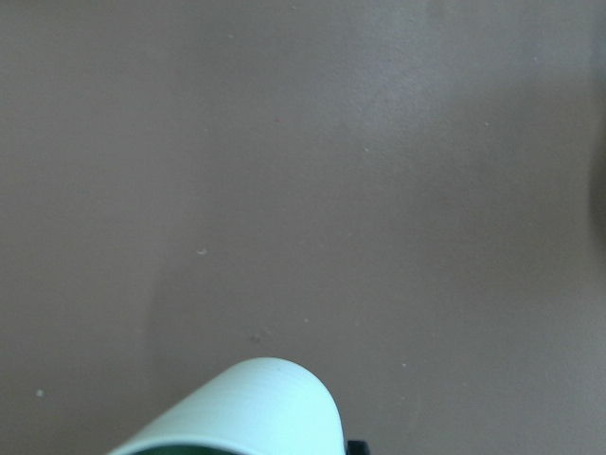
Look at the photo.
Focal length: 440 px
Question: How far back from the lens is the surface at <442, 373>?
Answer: Approximately 8 inches.

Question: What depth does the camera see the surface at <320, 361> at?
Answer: Approximately 8 inches.

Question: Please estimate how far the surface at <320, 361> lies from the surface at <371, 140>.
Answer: Approximately 4 inches.

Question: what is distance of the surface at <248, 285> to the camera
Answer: Approximately 8 inches.

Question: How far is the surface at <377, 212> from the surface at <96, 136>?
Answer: Approximately 5 inches.

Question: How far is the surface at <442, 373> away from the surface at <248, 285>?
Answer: Approximately 4 inches.

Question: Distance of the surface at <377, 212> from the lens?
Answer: Approximately 8 inches.

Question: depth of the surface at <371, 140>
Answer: Approximately 8 inches.

